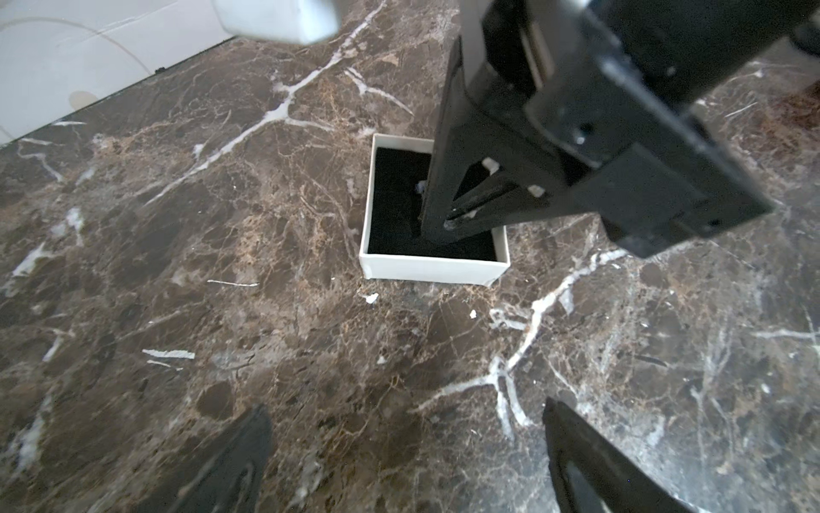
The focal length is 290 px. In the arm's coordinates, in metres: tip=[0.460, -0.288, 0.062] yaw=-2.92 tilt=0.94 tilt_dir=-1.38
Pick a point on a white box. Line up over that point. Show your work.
White box: pixel (380, 266)
Spot straight below the gripper: (402, 415)
Error right in the image ≈ -0.013 m
Error up in the image ≈ 0.064 m
Image right, in the arm's axes = (cos(yaw), sin(yaw)) = (cos(-2.92), sin(-2.92)) = (-0.976, -0.220)
Image up, in the arm's axes = (-sin(yaw), cos(yaw)) = (0.220, -0.976)
Move = error right · image right + error up · image up = -0.013 · (-0.976, -0.220) + 0.064 · (0.220, -0.976) = (0.027, -0.060) m
New position = tip + move = (0.460, -0.288) + (0.027, -0.060) = (0.487, -0.348) m
Distance to move = √(0.027² + (-0.060)²) = 0.066 m
Lined up before moving (within 0.02 m)? 0.066 ≥ 0.02, so no
